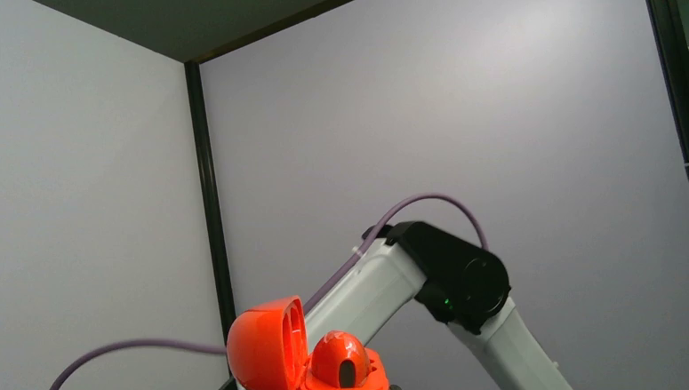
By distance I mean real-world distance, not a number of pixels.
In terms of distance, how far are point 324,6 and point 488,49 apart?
1808 mm

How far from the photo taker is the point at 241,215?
1012mm

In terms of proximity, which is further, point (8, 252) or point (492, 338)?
point (8, 252)

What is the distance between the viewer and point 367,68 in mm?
871

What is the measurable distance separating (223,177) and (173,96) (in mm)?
241

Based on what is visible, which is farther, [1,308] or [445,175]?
[445,175]

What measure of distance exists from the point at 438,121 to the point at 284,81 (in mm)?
398

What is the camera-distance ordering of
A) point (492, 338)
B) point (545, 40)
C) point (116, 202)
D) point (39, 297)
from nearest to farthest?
point (492, 338), point (39, 297), point (545, 40), point (116, 202)

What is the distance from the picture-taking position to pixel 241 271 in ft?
3.328

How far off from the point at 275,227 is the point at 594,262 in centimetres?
68.6

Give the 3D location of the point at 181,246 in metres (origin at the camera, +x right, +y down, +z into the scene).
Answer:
(-0.393, 0.124, 0.930)

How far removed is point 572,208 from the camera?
713 mm

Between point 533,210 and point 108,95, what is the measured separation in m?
0.903

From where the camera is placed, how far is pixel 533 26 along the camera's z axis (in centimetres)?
73.7

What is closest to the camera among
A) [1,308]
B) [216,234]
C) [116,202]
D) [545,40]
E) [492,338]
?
[492,338]

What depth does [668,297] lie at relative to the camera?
25.84 inches

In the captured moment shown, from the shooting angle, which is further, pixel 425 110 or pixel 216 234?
pixel 216 234

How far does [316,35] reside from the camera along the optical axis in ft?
3.031

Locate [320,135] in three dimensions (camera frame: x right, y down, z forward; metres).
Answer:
(-0.057, -0.141, 0.919)

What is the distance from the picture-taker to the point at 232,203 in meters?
1.024

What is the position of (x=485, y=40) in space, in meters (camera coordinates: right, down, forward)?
(0.283, -0.310, 0.771)

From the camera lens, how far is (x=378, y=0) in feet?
2.827

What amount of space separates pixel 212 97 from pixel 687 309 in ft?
3.662
